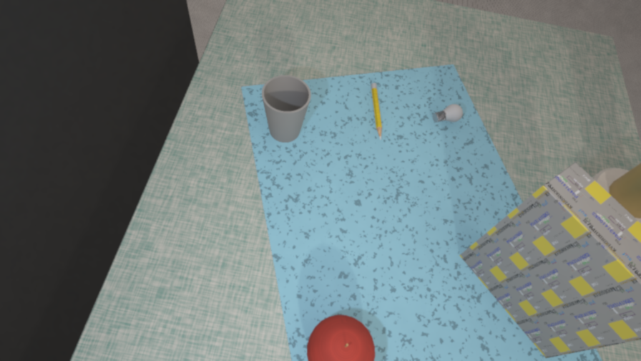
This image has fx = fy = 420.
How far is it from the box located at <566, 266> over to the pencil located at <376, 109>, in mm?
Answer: 373 millimetres
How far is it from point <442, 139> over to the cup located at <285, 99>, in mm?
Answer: 267 millimetres
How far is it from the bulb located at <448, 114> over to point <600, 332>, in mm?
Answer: 378 millimetres
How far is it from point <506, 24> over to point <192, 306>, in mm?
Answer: 797 millimetres
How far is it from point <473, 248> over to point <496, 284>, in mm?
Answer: 56 millimetres
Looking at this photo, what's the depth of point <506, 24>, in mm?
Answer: 857 millimetres
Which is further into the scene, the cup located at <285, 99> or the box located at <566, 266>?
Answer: the cup
